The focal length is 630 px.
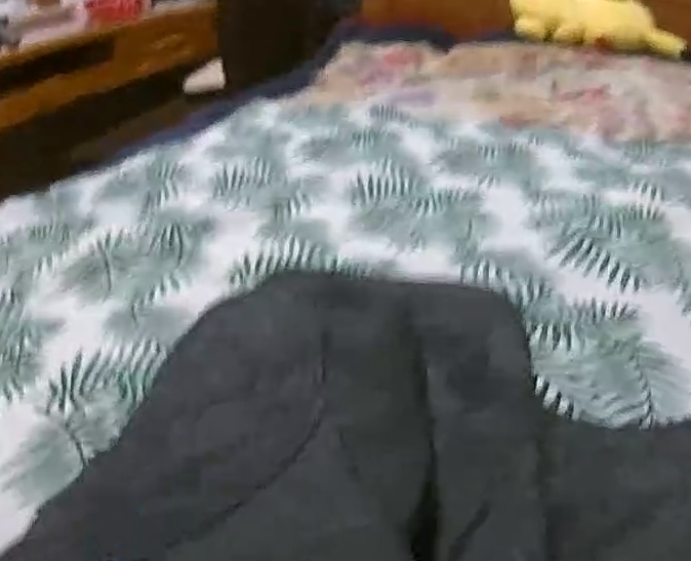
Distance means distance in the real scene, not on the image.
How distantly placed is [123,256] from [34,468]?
12.26 inches

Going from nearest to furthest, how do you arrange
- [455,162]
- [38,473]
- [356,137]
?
1. [38,473]
2. [455,162]
3. [356,137]

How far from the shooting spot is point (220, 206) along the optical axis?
716 millimetres

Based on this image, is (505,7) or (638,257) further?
(505,7)

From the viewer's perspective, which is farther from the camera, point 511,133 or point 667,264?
point 511,133

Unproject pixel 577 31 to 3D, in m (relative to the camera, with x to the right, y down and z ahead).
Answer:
(0.594, -0.661, 1.463)

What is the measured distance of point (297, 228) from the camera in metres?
0.642

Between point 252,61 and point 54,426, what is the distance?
4.169 feet

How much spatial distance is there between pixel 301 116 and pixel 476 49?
660mm

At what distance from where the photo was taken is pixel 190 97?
175.1 cm

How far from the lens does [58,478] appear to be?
32.7cm

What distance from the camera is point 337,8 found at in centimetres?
184.9

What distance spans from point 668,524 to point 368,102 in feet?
3.485

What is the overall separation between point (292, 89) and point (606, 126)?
68.7 centimetres

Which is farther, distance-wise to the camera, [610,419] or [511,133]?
[511,133]

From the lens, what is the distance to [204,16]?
1.913 metres

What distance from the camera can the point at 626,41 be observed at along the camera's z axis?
1.430 meters

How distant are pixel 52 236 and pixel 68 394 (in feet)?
1.178

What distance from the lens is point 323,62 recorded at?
162.0 centimetres

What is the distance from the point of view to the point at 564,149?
872 millimetres

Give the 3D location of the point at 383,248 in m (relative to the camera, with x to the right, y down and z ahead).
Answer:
(0.035, -0.030, 0.584)

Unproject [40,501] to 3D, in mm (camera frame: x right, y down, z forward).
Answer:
(-173, 119, 310)

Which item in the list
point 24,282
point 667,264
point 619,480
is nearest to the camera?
point 619,480
